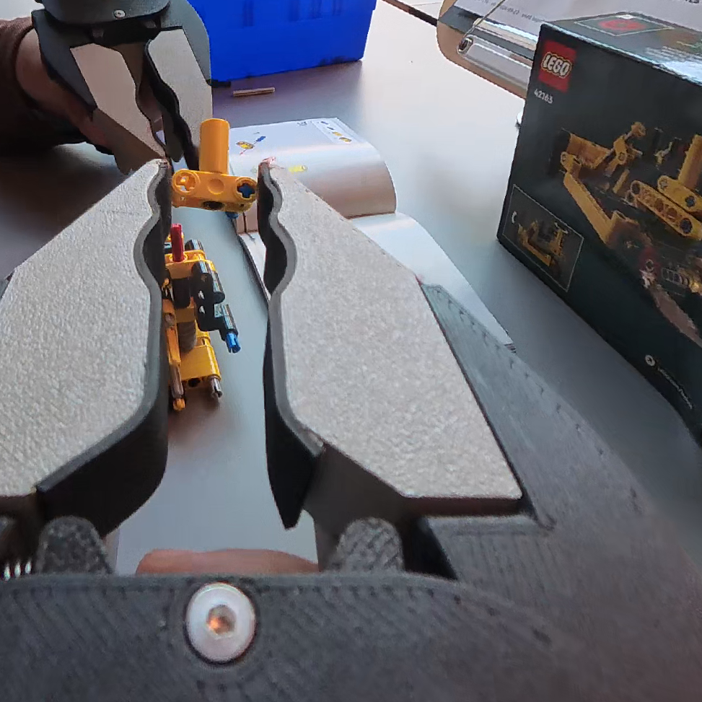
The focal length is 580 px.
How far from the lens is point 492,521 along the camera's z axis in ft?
0.239

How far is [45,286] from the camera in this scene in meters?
0.085

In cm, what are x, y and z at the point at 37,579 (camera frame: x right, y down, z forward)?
(-2.9, 2.0, 5.3)

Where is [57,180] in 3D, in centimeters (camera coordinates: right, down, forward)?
(-20.4, -11.7, 35.6)

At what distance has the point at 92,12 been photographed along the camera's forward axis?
25.9 cm

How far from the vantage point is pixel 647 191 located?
0.253 metres

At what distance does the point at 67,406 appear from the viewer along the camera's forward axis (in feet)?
0.231

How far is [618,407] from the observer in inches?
10.83

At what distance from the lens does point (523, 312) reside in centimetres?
31.0

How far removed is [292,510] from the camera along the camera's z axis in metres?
0.086

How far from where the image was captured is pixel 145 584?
5.5 centimetres
